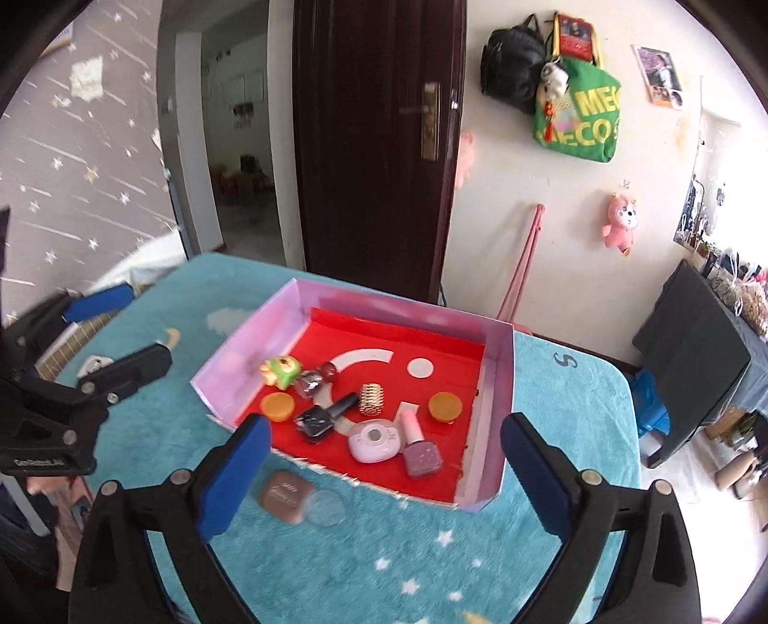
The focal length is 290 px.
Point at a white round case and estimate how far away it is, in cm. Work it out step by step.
Position in the image: (376, 440)
Edge pixels: (348, 446), (400, 436)
Size in the image = sqrt((400 - 348)**2 + (446 - 436)**2) = 53 px
Physical size ~ 5.1 cm
Depth = focal length * physical size / size in the image = 290 * 5.1 / 53 = 27.9 cm
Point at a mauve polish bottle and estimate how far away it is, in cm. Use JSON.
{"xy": [419, 449], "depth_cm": 26.6}
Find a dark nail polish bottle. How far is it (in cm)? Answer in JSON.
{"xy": [324, 415], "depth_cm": 29.1}
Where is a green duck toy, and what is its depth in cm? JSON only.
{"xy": [281, 370], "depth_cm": 32.1}
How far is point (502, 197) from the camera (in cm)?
102.9
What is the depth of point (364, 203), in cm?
106.3
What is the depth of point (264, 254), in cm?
224.9
